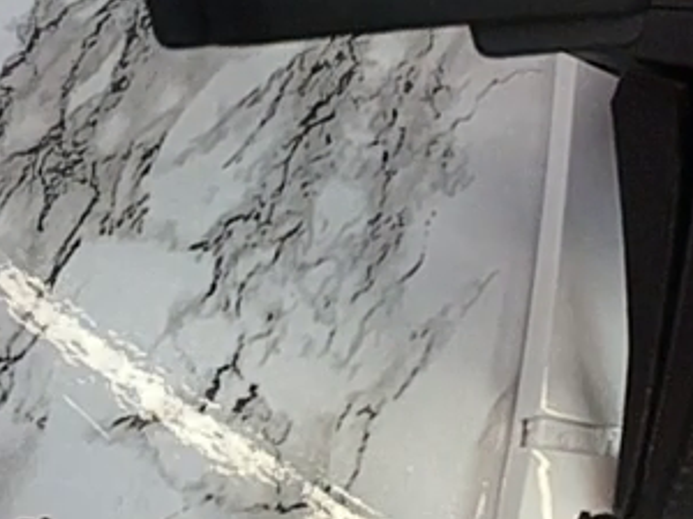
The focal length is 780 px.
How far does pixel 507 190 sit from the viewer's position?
0.564ft

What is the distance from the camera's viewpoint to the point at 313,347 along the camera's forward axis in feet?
0.513

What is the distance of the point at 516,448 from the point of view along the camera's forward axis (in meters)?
0.153

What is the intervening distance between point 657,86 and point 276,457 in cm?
9.6

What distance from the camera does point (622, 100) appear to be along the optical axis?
0.119m

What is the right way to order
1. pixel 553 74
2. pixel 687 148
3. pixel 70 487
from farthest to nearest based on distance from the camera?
1. pixel 553 74
2. pixel 70 487
3. pixel 687 148

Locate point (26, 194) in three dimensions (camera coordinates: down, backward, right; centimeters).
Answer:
(-1.3, -16.0, -7.0)

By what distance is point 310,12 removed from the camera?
6.7cm

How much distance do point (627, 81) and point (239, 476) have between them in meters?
0.100

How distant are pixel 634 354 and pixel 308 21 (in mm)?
84

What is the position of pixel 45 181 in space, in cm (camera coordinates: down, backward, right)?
(-1.6, -16.1, -6.6)

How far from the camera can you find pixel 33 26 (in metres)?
0.174

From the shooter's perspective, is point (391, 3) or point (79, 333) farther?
point (79, 333)

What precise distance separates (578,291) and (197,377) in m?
0.080

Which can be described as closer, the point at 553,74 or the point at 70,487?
the point at 70,487

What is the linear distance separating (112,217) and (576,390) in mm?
101

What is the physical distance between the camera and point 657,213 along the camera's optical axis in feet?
0.381

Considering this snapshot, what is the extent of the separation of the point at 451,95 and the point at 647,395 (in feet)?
0.290

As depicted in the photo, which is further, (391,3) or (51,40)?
(51,40)

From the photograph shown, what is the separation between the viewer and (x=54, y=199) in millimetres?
160

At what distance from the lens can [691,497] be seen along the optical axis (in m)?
0.120

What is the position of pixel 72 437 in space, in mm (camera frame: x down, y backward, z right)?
(36, -145, -53)

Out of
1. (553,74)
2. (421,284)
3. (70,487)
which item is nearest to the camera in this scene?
(70,487)
